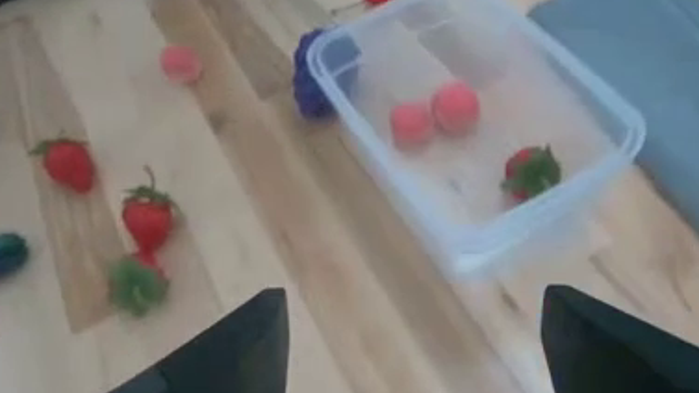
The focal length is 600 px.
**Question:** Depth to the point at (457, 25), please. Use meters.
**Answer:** Approximately 0.400 meters.

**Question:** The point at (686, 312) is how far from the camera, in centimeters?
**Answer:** Approximately 31.8 centimeters.

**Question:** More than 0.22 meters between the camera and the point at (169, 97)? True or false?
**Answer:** True.

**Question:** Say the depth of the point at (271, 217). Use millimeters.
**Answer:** Approximately 399 millimeters.

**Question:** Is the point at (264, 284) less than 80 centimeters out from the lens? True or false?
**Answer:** True.

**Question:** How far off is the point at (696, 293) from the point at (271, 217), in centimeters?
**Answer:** Approximately 25.5 centimeters.

